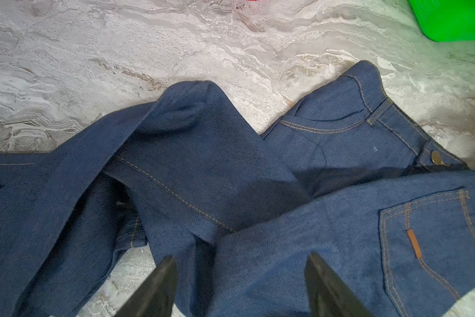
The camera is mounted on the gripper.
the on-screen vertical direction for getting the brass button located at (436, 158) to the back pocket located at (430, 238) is down
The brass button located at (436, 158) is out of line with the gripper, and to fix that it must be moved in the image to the left.
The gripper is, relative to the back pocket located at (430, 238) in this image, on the left.
